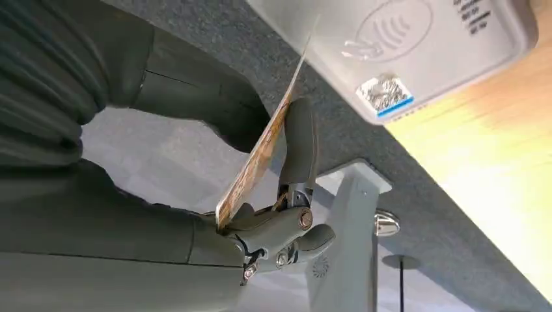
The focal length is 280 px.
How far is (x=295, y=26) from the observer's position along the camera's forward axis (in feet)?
0.45

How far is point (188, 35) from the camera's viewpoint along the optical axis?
1.00m

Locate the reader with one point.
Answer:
(404, 45)

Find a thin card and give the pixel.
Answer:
(257, 156)

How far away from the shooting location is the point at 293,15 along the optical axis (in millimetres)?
133

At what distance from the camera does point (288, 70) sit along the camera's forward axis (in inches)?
41.66

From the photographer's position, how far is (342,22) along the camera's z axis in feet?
0.42
